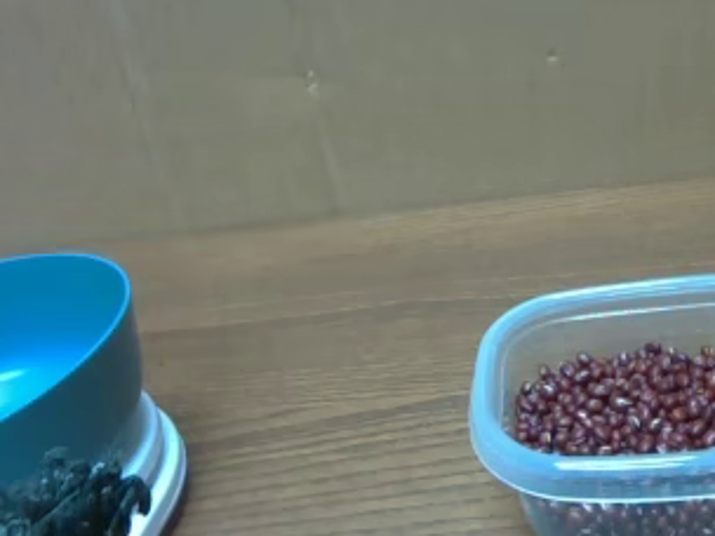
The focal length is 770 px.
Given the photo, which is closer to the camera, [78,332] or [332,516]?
[332,516]

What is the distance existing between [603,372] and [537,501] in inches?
3.23

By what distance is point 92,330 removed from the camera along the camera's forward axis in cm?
41.3

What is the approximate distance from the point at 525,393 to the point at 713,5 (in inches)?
14.44

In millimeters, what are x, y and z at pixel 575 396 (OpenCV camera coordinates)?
(91, 54, 313)

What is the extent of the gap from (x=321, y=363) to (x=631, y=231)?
0.235 m

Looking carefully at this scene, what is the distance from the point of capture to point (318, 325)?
1.652 ft

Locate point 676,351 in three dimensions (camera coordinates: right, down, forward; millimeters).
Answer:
(141, 38, 321)

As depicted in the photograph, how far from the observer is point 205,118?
25.27 inches

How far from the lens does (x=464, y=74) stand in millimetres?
582

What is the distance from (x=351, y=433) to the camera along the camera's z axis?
402 mm

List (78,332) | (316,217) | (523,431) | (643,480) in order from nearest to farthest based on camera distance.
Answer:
(643,480) → (523,431) → (78,332) → (316,217)

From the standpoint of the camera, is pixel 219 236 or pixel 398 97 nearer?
pixel 398 97

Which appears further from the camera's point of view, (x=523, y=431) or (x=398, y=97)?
(x=398, y=97)

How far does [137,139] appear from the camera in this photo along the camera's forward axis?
0.662 m

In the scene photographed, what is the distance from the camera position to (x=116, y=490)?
0.331 feet

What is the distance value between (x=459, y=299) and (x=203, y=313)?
0.181m

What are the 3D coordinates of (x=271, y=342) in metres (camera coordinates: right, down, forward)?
(-0.051, 0.046, 0.500)

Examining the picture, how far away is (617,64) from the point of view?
0.553 meters

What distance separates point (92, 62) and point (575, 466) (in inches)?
20.86

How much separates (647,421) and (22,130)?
57.5 cm

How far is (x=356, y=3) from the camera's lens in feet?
1.881

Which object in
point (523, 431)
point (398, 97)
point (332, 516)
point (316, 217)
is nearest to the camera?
point (523, 431)
